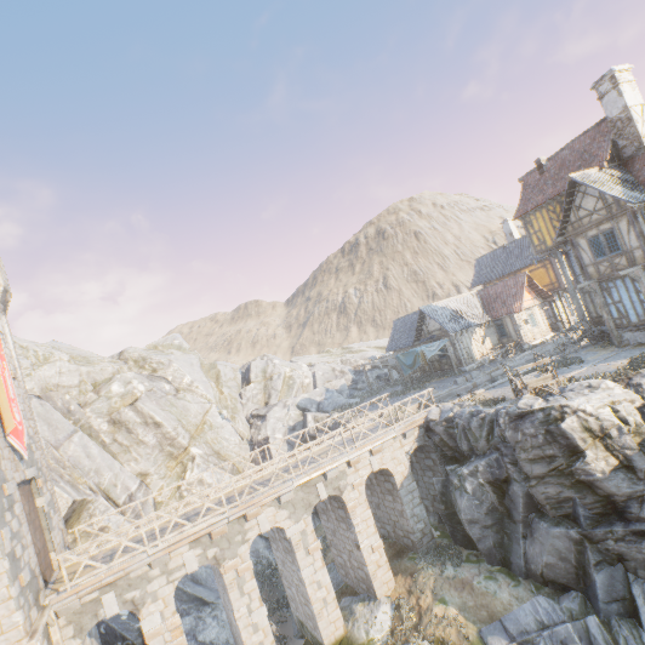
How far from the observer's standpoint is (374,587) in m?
17.7

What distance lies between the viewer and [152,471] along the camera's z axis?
2817cm

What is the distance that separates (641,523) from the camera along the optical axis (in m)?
13.2

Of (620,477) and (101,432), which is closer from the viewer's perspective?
(620,477)

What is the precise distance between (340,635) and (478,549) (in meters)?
7.26

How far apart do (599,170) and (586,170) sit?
89cm

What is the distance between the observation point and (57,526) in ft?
56.8

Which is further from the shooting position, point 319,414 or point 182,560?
point 319,414

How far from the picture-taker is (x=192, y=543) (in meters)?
15.0

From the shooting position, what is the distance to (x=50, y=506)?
17132 mm

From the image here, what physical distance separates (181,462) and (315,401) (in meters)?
13.2

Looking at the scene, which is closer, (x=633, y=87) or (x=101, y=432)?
(x=633, y=87)

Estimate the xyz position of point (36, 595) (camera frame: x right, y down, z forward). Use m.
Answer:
(-9.06, 8.72, 12.22)

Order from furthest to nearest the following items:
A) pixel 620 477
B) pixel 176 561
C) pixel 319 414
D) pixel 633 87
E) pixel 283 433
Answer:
pixel 283 433, pixel 319 414, pixel 633 87, pixel 176 561, pixel 620 477

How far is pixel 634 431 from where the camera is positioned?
13470 mm

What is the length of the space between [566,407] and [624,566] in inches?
225

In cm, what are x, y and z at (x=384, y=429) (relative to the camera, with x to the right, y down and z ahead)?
(320, 554, 1968)

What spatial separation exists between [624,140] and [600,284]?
8.14m

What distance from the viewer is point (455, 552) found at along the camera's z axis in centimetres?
1870

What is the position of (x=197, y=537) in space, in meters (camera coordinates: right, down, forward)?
(-4.84, 8.35, 14.85)

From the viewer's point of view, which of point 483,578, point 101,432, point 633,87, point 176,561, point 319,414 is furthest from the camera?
point 319,414

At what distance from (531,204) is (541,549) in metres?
21.6

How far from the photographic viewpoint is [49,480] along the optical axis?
1826cm
